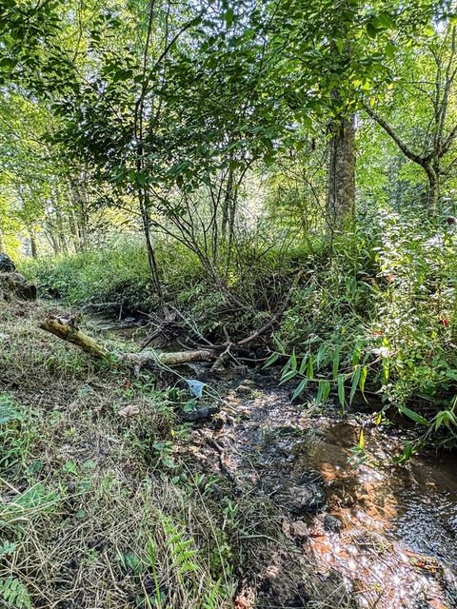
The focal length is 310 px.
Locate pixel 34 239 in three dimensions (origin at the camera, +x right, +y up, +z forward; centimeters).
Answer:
(-1068, 360, 1708)

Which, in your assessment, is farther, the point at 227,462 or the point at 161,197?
the point at 161,197

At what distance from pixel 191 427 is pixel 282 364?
5.54 feet

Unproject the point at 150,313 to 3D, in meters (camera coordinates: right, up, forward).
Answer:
(-1.33, -0.15, 5.29)

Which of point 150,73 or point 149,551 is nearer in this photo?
point 149,551

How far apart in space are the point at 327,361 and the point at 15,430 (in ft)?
6.83

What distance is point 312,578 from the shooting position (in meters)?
1.32

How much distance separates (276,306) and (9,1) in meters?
3.57

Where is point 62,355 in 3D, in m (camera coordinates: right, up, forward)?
(-1.43, -0.44, 2.66)

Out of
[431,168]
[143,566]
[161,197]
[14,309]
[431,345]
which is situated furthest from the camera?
[431,168]

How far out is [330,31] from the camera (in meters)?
2.08

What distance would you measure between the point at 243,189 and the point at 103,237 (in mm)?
4285

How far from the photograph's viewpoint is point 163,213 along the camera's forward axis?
336cm

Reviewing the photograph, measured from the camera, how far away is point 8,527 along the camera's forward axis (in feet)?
3.55

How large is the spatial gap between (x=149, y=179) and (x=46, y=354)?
1.69 meters

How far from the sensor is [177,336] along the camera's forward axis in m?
4.58

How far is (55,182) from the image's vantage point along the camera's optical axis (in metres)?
5.94

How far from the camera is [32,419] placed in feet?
5.80

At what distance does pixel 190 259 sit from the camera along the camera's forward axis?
16.8 feet

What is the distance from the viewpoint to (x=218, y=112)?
260 cm

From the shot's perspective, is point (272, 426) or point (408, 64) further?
point (408, 64)

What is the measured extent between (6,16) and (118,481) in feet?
10.4

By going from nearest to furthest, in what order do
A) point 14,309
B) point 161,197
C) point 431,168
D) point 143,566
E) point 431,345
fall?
point 143,566 < point 431,345 < point 161,197 < point 14,309 < point 431,168
